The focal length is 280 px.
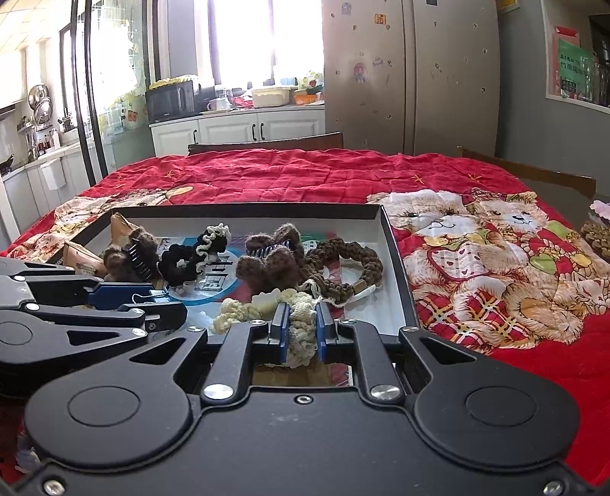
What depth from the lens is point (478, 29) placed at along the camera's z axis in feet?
2.960

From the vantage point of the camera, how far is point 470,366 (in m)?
0.059

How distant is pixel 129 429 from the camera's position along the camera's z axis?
0.037 meters

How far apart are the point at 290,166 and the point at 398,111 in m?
1.014

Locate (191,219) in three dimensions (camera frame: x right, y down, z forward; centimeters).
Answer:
(-12.0, -2.2, 29.0)

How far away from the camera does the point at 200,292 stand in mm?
215

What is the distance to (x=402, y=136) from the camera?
4.185ft

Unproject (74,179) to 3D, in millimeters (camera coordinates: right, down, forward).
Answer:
(-2159, -568, 1993)

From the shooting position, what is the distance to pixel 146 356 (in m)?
0.068

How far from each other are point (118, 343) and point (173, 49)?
2.651 metres

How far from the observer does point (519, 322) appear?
0.544 ft

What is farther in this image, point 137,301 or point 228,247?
point 228,247

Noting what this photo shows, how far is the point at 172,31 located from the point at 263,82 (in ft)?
3.377

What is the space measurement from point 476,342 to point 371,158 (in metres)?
0.433

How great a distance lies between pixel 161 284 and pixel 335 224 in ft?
0.557

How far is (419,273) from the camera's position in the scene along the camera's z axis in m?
0.229

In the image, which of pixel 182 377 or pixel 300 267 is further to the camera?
pixel 300 267

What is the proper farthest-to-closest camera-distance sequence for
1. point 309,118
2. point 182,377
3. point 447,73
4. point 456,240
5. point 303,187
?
point 309,118, point 447,73, point 303,187, point 456,240, point 182,377

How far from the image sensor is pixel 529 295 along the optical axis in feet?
0.617

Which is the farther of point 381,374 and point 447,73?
point 447,73

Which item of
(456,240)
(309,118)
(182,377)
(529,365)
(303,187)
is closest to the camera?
(182,377)

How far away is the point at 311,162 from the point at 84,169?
2.437 meters

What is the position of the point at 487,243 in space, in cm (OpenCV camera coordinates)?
(20.0, 0.4, 26.3)
